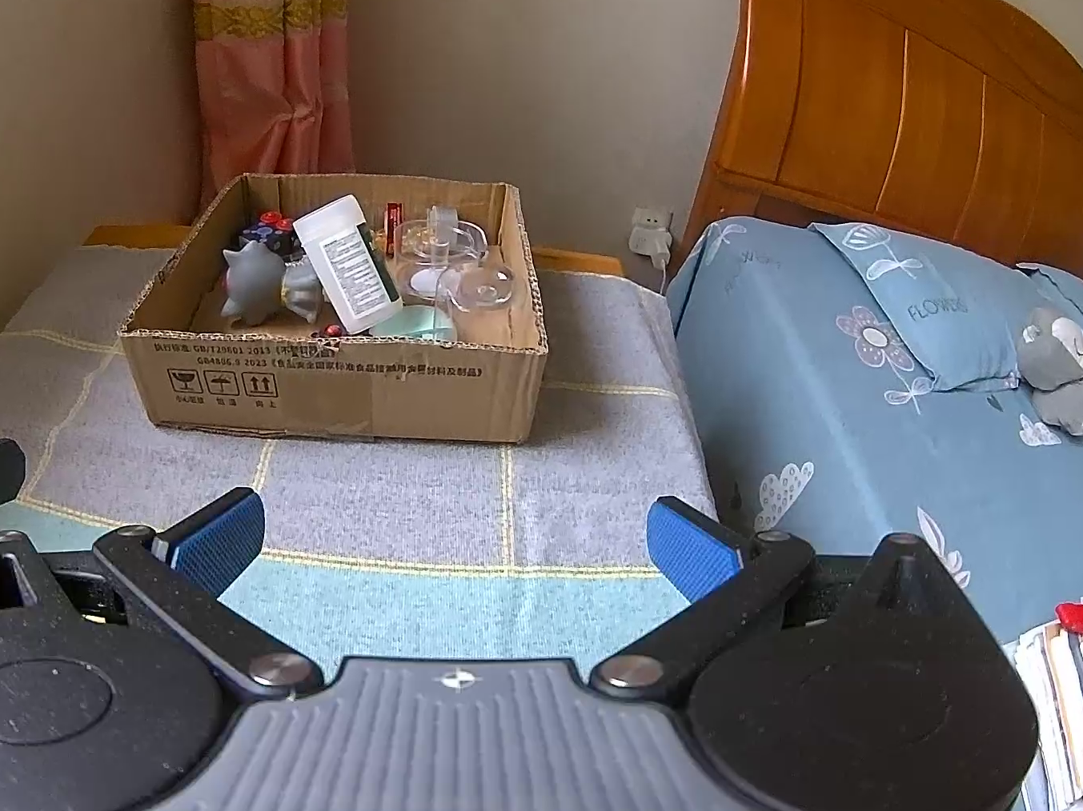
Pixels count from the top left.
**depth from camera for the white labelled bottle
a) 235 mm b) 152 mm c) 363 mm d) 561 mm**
c)

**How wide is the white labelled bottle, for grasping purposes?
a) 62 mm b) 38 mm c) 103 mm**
b)

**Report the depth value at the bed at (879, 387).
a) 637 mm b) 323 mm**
a)

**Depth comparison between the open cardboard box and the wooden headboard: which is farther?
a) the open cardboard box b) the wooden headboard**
b)

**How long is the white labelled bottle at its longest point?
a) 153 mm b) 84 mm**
b)

